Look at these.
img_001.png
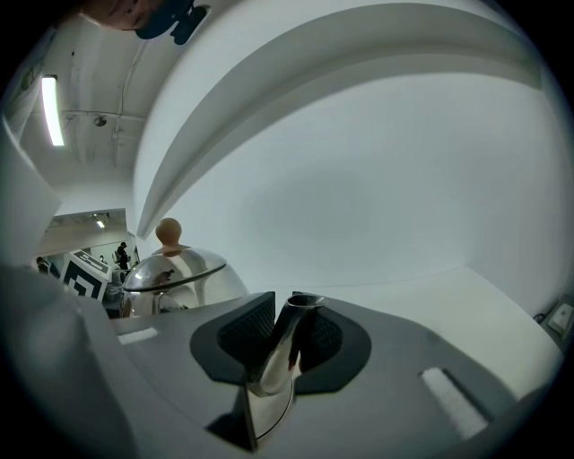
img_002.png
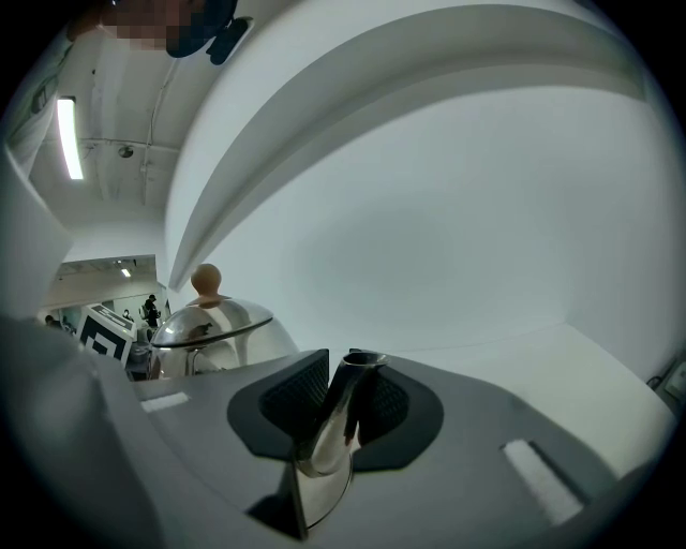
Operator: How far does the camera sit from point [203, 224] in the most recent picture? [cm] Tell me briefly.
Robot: Close to 76.1 centimetres.
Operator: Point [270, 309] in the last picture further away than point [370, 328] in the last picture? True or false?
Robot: true
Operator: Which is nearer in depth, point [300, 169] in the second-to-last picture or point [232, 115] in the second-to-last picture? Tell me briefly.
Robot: Going with point [300, 169] in the second-to-last picture.
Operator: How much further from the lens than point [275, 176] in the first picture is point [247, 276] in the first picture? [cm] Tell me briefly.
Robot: About 14.0 centimetres further away.
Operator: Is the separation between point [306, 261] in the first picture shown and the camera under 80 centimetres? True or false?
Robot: true
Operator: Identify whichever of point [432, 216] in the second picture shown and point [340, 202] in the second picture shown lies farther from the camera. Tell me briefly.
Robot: Point [340, 202] in the second picture shown is the more distant one.
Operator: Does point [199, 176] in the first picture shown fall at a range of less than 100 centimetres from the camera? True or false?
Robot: true
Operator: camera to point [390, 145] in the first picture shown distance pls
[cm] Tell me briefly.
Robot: Somewhere near 24.7 centimetres.
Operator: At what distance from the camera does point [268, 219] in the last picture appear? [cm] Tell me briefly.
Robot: I'd say 53.2 centimetres.
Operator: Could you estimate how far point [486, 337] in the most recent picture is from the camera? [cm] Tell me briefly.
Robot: Roughly 26.1 centimetres.
